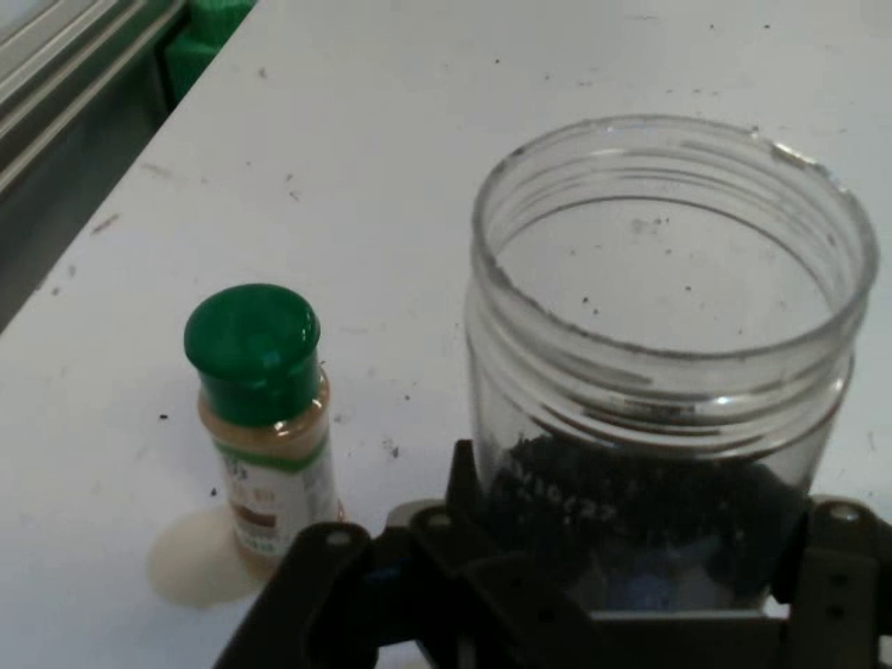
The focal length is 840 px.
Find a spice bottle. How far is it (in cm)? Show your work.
Pixel: (252, 335)
Endpoints: (211, 436), (326, 411)
Size in the image = √((326 - 211)² + (436 - 411)²) = 118 px
Real size ≈ 3.4 cm
Depth = focal length × real size / size in the image = 840 × 3.4 / 118 = 24.2 cm
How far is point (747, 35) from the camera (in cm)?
61.7
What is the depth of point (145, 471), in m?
0.321
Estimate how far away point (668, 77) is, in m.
0.568
